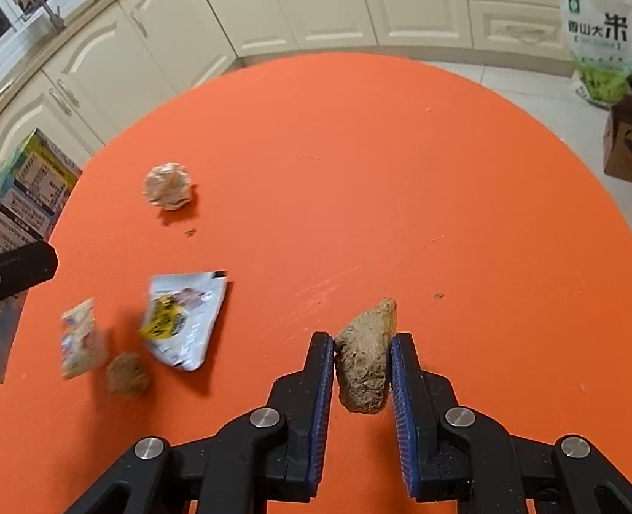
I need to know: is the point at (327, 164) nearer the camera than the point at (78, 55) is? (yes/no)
Yes
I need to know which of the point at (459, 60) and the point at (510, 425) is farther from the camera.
The point at (459, 60)
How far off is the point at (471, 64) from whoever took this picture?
126cm
